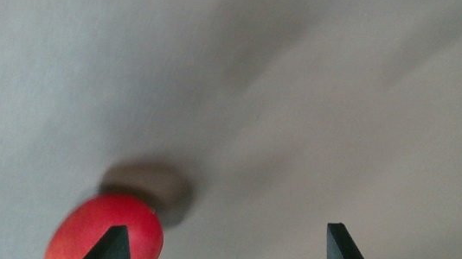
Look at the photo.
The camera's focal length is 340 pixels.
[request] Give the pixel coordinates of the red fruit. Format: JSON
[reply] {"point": [134, 221]}
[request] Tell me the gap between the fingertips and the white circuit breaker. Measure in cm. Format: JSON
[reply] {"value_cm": null}
